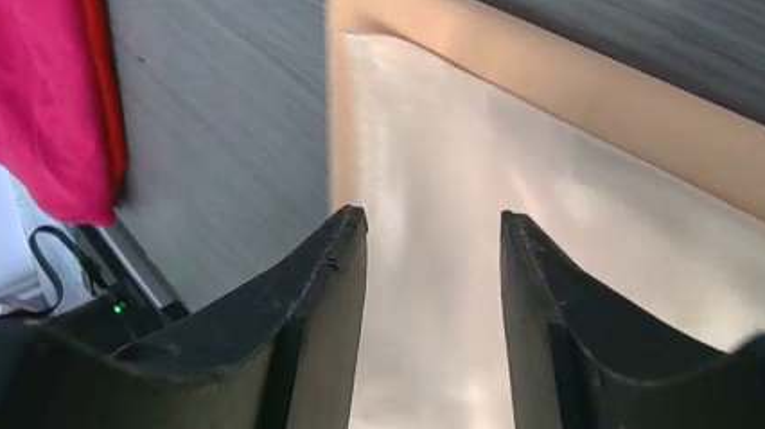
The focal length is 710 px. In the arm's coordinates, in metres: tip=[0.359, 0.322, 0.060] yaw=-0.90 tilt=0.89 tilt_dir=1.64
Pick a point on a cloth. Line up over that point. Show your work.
Cloth: at (22, 61)
Where the gripper would land: (551, 165)
Error right in the picture ≈ -0.391 m
Error up in the picture ≈ -0.058 m, after correcting for the viewing angle (in raw pixels, the point is above the landing spot)
Picture right, in the arm's axes = (cos(yaw), sin(yaw)) = (cos(-0.90), sin(-0.90)) = (0.622, -0.783)
Picture up, in the arm's axes = (-sin(yaw), cos(yaw)) = (0.783, 0.622)
Move = error right × picture right + error up × picture up = -0.391 × (0.622, -0.783) + (-0.058) × (0.783, 0.622) = (-0.289, 0.270) m
Target = tip + move = (0.359, 0.322) + (-0.289, 0.270) = (0.070, 0.592) m
Length of the move = √((-0.289)² + 0.270²) = 0.396 m
Already lined up (within 0.02 m)? 0.396 ≥ 0.02, so no
